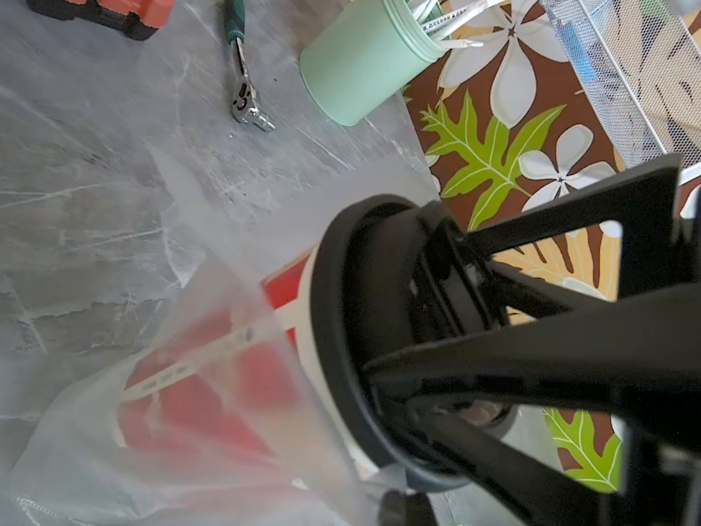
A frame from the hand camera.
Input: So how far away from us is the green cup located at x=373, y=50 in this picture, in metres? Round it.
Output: 0.48 metres
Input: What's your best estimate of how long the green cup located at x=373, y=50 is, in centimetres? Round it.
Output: 15 centimetres
